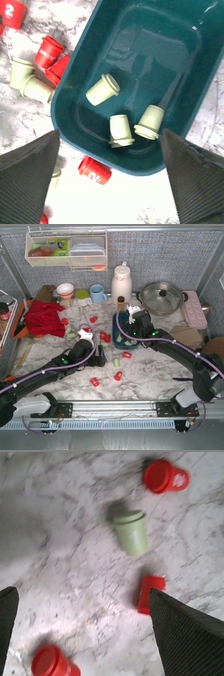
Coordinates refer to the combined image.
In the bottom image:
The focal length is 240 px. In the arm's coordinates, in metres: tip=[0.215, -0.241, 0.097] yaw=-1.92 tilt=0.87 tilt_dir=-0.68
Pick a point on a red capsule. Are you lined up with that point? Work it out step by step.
Red capsule: at (55, 666)
Spot straight below the gripper: (45, 575)
Error right in the image: about 0.002 m
Error up in the image: about -0.080 m
Image right, in the arm's axes = (cos(yaw), sin(yaw)) = (cos(-1.92), sin(-1.92)) = (-0.342, -0.940)
Image up, in the arm's axes = (-sin(yaw), cos(yaw)) = (0.940, -0.342)
Move = error right * image right + error up * image up = 0.002 * (-0.342, -0.940) + (-0.080) * (0.940, -0.342) = (-0.076, 0.025) m
New position = tip + move = (0.215, -0.241) + (-0.076, 0.025) = (0.139, -0.216) m
Distance to move = sqrt((-0.076)^2 + 0.025^2) = 0.080 m
Lined up (within 0.02 m)? 0.080 >= 0.02, so no
